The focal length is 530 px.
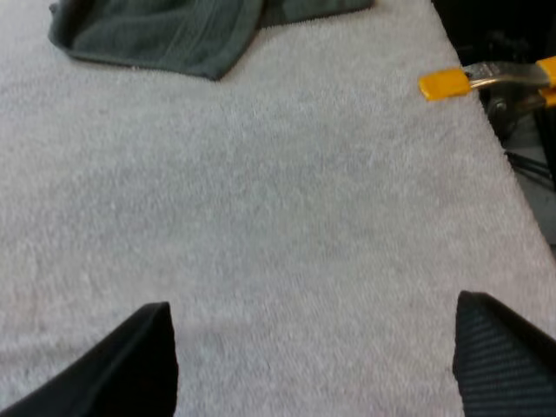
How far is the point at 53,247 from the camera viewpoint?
36.2 centimetres

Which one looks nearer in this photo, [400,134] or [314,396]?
[314,396]

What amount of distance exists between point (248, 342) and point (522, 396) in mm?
223

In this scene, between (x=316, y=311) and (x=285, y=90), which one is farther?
(x=285, y=90)

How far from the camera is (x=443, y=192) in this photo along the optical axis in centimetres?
34.1

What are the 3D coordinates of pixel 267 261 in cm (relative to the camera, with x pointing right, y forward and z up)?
(-1.1, 32.8, -2.8)

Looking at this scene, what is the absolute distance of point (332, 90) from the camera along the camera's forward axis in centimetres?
41.7

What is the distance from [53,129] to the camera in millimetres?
441

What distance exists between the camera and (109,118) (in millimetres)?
439

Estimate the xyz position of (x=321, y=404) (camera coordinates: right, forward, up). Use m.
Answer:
(0.019, 0.270, -0.095)

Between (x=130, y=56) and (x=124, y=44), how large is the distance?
1.6 centimetres

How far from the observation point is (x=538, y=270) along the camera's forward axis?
0.976 feet

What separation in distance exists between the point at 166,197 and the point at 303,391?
17.2cm

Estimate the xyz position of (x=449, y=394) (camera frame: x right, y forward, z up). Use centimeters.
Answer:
(8.2, 26.4, -8.8)

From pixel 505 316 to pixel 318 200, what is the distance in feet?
0.846

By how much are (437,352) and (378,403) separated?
0.041 meters

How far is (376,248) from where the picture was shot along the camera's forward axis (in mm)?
322

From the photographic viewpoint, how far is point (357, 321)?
11.59 inches

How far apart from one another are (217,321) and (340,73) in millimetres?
229

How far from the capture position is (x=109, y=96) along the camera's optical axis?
17.97 inches
